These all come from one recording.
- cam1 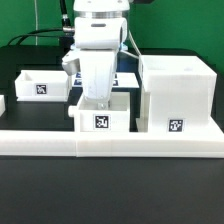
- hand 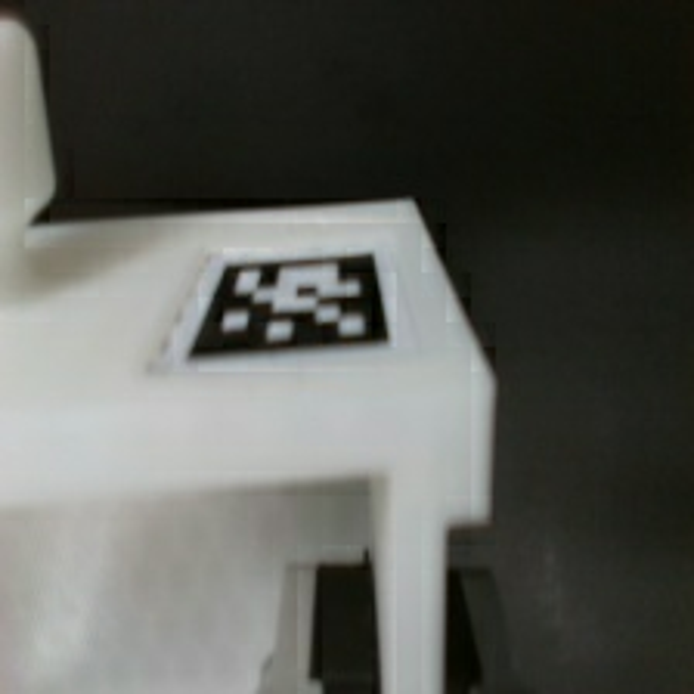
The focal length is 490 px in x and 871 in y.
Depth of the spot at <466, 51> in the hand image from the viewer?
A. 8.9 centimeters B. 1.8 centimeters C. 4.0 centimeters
A. 8.9 centimeters
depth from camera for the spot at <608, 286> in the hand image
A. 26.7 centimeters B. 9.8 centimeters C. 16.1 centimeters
B. 9.8 centimeters
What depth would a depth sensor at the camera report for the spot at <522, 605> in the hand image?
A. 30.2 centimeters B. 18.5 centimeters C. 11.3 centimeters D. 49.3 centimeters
C. 11.3 centimeters
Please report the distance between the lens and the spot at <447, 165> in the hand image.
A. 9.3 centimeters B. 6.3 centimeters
A. 9.3 centimeters
